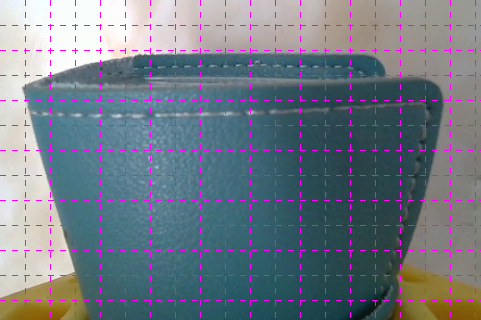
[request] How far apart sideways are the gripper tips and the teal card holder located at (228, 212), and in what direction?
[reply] Left: 3 millimeters.
